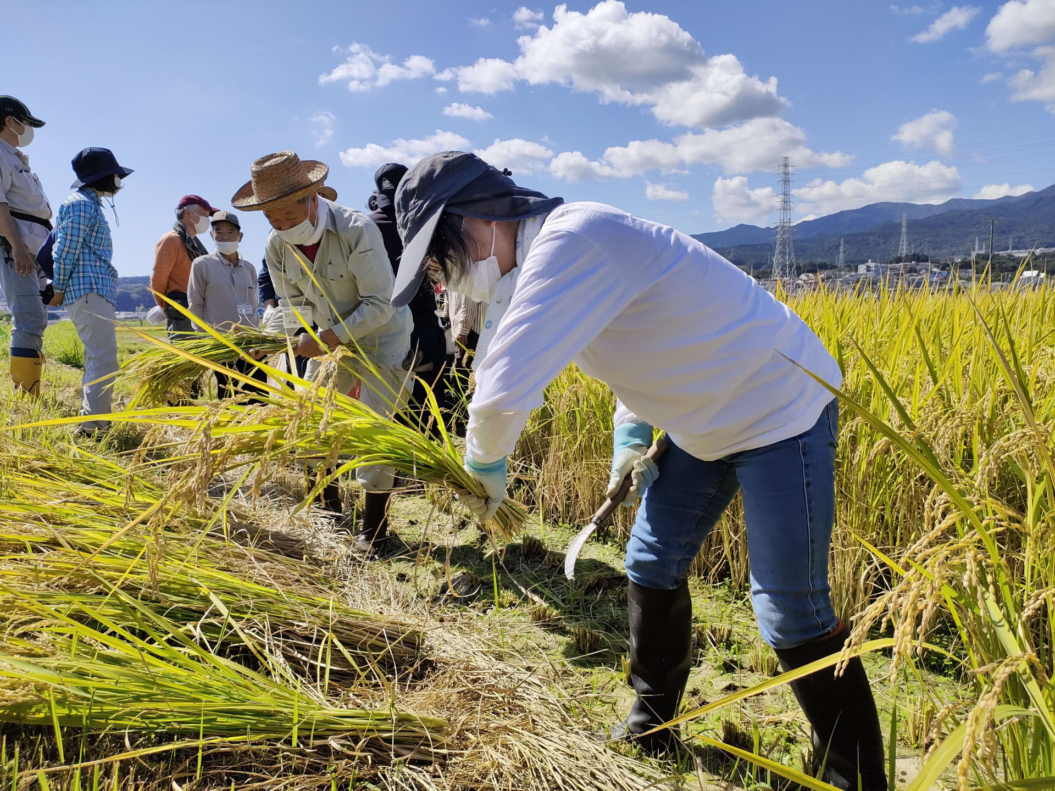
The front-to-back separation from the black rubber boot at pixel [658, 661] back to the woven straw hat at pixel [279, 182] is 0.90 meters.
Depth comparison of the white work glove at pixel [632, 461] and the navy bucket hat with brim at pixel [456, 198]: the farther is the white work glove.
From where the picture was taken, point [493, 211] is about 1.42 meters away.
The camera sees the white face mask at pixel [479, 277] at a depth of 1.48 meters.
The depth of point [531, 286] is 1.20 meters.
